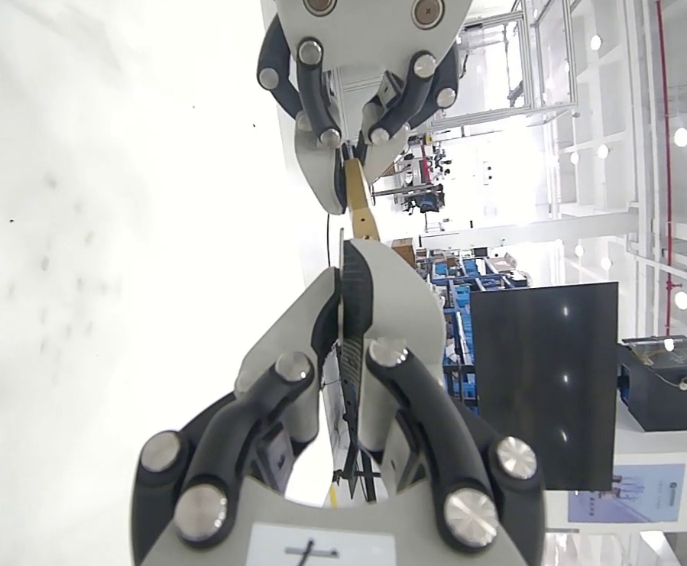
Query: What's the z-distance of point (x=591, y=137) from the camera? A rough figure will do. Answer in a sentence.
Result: I'd say 655 centimetres.
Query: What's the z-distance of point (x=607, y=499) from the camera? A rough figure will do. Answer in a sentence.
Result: I'd say 288 centimetres.
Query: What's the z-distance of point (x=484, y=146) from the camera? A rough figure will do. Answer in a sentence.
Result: I'd say 709 centimetres.
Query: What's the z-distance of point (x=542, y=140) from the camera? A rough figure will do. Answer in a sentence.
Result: I'd say 685 centimetres.
